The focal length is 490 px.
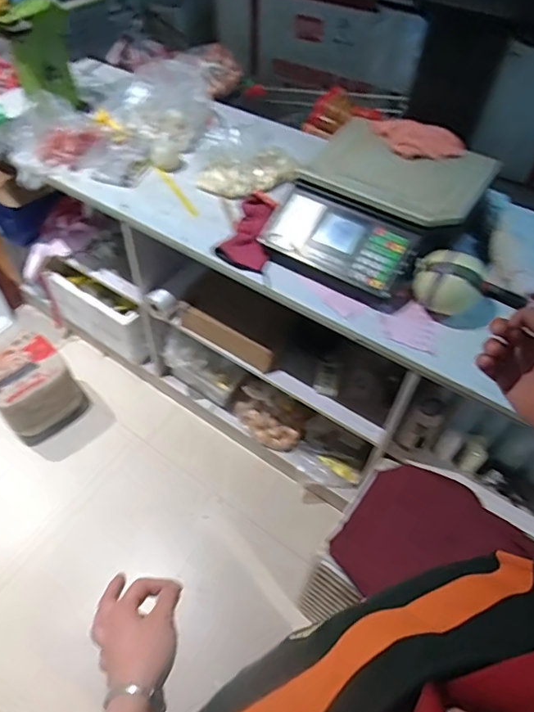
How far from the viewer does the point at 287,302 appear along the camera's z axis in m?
1.06

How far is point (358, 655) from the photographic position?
292 mm

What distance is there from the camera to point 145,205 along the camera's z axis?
3.995 ft

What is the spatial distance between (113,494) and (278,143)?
119.5 cm

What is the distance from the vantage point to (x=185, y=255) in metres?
1.20

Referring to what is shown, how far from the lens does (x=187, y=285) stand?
130.4cm

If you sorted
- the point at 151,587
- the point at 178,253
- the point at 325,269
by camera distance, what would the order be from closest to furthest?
the point at 151,587 < the point at 325,269 < the point at 178,253

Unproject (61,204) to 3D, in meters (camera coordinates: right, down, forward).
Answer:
(-0.683, -0.505, 1.586)

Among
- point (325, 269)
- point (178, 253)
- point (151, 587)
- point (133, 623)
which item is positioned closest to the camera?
point (133, 623)

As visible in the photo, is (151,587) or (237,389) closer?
(151,587)

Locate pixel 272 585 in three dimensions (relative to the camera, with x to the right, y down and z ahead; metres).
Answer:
(0.014, 0.671, 1.419)

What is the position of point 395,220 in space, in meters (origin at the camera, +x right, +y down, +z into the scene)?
(0.253, -0.270, 0.999)

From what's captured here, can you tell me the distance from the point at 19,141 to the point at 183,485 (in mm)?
1131

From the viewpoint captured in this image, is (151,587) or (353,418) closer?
(151,587)

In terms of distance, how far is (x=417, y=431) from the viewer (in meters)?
1.13

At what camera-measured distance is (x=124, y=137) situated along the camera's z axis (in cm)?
136.4

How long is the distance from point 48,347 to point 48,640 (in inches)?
35.22

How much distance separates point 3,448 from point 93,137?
104.5 centimetres

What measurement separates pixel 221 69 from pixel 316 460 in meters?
1.37

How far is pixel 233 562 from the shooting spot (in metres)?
1.45

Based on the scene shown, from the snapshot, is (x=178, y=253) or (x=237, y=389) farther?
(x=237, y=389)

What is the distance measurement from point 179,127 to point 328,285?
28.68 inches

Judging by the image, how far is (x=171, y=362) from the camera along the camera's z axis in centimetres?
157.0
